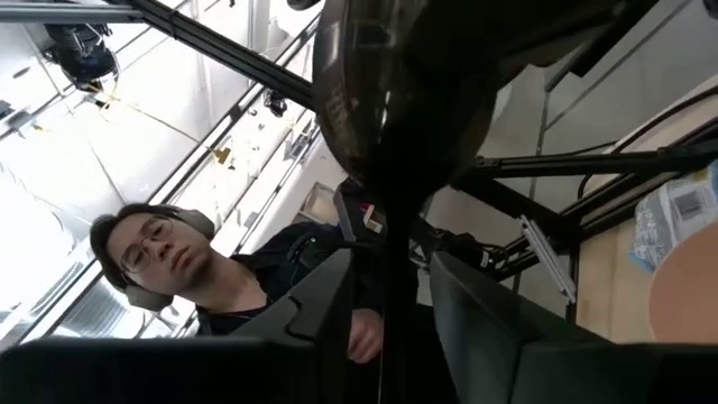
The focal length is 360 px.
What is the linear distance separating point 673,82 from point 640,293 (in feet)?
6.76

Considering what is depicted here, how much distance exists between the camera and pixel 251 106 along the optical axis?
3213 millimetres

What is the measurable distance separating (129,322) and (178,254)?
315.5cm

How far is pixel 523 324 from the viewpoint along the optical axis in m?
0.06

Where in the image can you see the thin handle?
(385, 269)

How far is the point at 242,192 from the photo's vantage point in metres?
4.30

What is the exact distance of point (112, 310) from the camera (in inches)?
116.65

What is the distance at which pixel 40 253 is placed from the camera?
243.5 cm

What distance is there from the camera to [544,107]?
3.31 m

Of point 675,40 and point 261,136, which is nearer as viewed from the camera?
point 675,40

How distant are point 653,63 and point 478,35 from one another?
278.2 cm

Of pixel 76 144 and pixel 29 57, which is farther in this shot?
pixel 76 144

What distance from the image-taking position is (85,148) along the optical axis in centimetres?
258.0

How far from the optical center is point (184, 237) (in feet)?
2.25

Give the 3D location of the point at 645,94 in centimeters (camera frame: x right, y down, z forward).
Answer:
(163.1, -61.3, 205.0)

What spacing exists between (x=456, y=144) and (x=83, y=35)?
278.2cm

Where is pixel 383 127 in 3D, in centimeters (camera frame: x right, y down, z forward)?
(0.6, -1.8, 8.7)

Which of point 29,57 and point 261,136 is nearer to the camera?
point 29,57
